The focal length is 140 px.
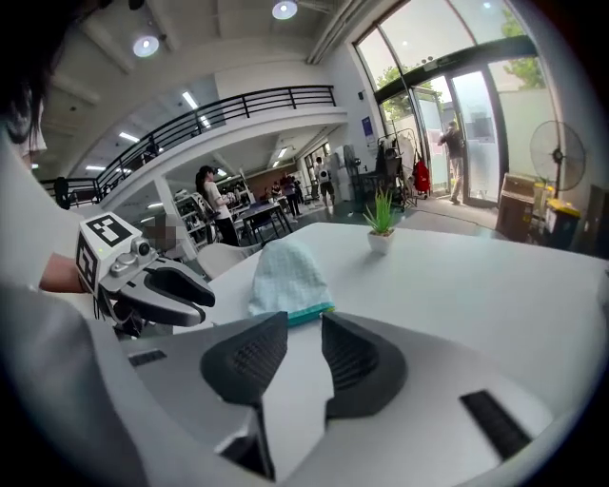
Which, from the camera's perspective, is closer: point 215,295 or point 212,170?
point 215,295

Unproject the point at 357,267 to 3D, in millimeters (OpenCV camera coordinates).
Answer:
(110, 57, 285)

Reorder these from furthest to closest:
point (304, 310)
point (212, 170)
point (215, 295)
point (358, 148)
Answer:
point (358, 148), point (212, 170), point (215, 295), point (304, 310)

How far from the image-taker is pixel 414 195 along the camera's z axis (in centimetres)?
241.9

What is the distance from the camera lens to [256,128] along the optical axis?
2.752m

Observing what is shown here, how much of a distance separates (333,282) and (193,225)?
13.951ft

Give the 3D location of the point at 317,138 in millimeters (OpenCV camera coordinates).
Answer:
(432, -3428, 4230)

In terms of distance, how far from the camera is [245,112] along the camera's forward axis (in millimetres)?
2651

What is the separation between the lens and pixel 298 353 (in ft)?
0.524

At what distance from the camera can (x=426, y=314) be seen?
5.83 inches

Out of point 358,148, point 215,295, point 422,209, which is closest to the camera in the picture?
point 215,295

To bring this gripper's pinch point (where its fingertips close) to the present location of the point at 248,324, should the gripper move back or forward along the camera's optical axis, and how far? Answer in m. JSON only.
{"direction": "back", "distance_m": 0.031}

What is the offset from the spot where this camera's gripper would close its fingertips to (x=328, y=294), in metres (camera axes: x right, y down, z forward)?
(0.047, 0.036, 0.118)

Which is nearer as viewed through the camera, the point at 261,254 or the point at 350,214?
the point at 261,254

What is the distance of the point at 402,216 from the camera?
7.009 ft

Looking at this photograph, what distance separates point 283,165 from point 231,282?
5246mm

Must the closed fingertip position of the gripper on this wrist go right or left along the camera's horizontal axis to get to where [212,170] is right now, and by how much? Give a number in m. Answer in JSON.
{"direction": "left", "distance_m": 1.232}

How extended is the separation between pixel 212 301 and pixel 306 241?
0.352m

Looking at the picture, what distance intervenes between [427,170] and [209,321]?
3.421 metres

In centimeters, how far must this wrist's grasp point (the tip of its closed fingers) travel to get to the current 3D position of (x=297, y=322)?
11.2

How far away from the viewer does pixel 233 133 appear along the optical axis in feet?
8.615

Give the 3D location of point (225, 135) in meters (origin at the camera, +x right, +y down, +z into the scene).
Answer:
(-1.778, -2.375, 2.587)

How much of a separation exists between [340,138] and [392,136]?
73.92 inches

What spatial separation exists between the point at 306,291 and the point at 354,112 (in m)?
4.430

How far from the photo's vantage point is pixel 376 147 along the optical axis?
9.290 ft

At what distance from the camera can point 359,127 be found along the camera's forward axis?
9.782ft
